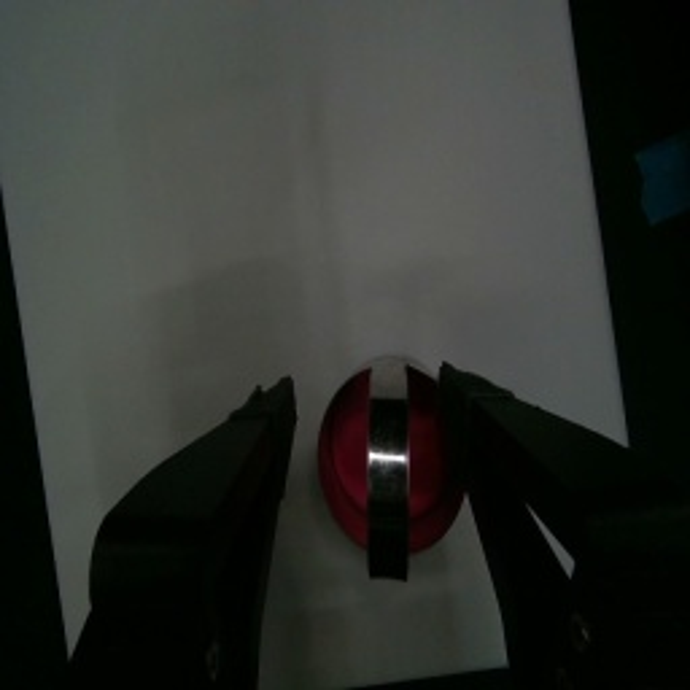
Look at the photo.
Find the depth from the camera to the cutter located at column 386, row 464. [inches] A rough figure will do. approximately 5 inches
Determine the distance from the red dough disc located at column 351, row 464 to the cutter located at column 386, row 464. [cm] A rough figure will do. approximately 5 centimeters
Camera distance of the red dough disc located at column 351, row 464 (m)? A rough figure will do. approximately 0.17 meters
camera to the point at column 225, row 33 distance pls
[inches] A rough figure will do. approximately 7 inches
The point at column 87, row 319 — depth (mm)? approximately 185 millimeters
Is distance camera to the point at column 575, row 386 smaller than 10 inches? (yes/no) yes
